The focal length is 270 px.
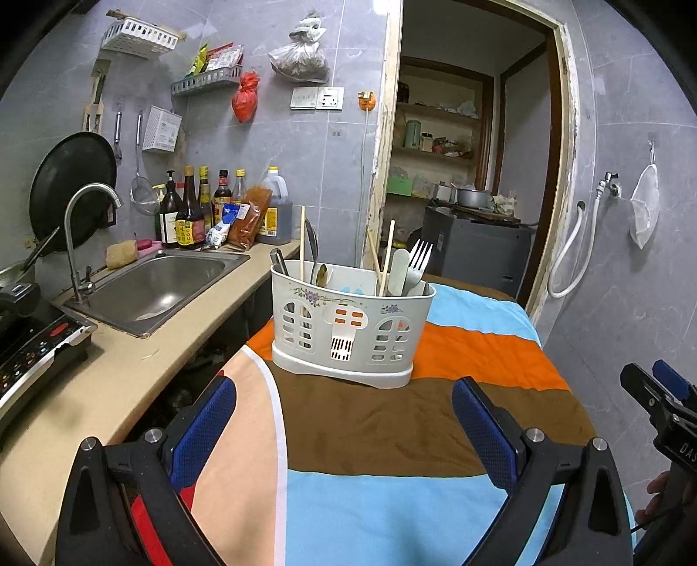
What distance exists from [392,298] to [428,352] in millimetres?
166

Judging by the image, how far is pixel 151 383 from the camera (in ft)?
0.868

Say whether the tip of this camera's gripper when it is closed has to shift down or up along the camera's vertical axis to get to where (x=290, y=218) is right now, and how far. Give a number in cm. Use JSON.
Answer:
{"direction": "up", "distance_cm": 31.0}

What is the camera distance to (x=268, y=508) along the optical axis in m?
0.166

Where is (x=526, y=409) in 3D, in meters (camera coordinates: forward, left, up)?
(0.280, -0.244, -0.142)

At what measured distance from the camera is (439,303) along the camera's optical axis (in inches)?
20.84

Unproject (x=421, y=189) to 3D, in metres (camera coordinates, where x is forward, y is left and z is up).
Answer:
(1.920, -0.611, 0.903)

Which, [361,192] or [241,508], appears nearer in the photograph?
[241,508]

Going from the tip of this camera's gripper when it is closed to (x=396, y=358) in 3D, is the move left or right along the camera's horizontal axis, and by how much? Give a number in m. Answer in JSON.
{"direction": "right", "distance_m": 0.062}

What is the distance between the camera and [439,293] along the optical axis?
22.09 inches

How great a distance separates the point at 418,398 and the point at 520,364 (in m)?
0.225

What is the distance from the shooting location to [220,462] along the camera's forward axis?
0.199 metres

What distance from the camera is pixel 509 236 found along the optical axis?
1.146 meters

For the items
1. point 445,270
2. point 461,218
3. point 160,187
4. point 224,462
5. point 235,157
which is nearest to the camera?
point 224,462

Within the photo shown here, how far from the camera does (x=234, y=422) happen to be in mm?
245

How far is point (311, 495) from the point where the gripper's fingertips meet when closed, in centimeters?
14.2

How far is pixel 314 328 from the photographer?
296mm

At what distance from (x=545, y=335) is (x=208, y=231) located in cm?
139.0

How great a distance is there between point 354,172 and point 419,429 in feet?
2.526

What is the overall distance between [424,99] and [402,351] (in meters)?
2.223

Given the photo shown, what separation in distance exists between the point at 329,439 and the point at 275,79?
3.335ft

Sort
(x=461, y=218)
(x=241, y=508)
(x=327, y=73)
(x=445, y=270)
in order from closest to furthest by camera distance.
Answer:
(x=241, y=508) → (x=327, y=73) → (x=461, y=218) → (x=445, y=270)

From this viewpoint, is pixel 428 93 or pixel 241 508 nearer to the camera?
pixel 241 508

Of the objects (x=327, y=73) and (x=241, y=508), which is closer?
(x=241, y=508)

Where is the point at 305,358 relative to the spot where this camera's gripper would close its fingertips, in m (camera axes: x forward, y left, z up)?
(0.190, 0.047, -0.033)

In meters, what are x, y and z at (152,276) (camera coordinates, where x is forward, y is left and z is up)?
(0.666, 0.590, 0.082)

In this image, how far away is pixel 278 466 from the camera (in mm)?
208
